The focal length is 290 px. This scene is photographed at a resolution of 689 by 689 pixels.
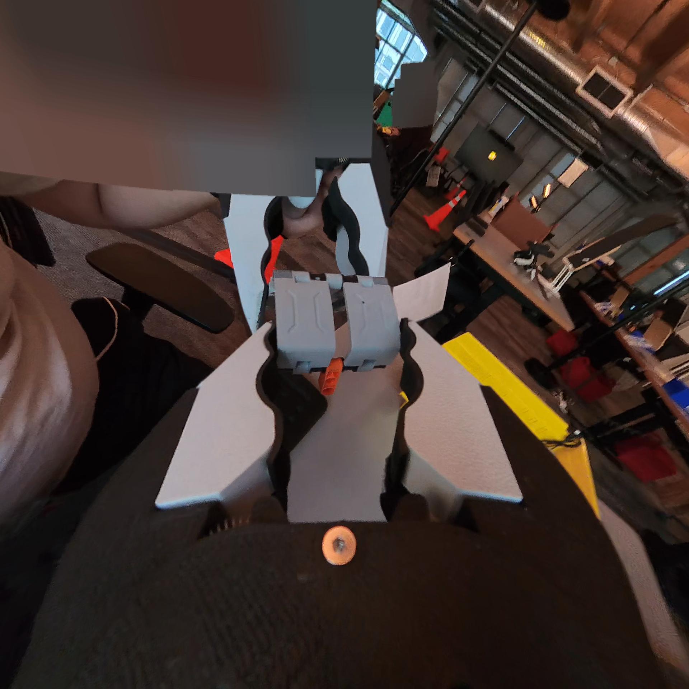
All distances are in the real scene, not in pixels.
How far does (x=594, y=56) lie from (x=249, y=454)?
25.727ft

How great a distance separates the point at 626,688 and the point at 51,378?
14.26 inches

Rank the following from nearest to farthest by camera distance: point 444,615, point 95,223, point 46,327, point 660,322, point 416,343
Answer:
point 444,615, point 416,343, point 46,327, point 95,223, point 660,322

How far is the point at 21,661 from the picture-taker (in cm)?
15.4

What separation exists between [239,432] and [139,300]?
1.914ft

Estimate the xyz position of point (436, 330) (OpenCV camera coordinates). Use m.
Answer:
(0.773, -0.119, 2.426)

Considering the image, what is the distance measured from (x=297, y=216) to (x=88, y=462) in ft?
1.089

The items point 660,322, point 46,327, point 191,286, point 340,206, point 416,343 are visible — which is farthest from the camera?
point 660,322

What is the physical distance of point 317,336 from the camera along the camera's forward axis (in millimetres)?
120

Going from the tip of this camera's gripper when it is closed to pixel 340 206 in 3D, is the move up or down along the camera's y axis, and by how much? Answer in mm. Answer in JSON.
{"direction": "up", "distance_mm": 71}

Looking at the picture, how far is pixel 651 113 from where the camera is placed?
4406 mm

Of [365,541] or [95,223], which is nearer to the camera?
[365,541]

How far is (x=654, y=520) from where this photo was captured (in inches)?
90.46

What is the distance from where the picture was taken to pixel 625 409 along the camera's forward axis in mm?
3835

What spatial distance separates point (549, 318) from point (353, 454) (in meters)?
1.649

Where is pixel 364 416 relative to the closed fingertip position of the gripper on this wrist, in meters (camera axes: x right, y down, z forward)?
(0.031, 0.119, 0.273)

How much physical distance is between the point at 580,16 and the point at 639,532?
282.40 inches

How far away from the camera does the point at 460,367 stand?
0.323 ft

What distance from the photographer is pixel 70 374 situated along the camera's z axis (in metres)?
0.274

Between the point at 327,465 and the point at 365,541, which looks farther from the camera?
the point at 327,465

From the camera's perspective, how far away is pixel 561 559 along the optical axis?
52mm

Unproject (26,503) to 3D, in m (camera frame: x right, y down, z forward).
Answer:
(-0.259, 0.129, 0.235)

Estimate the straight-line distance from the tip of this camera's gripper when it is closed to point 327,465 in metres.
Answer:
0.248

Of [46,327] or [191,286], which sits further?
[191,286]

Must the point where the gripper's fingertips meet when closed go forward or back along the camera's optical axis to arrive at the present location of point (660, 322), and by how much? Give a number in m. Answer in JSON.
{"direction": "forward", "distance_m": 2.515}

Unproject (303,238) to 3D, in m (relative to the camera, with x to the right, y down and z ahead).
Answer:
(-0.316, -0.812, 2.222)

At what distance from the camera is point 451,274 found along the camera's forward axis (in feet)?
5.936
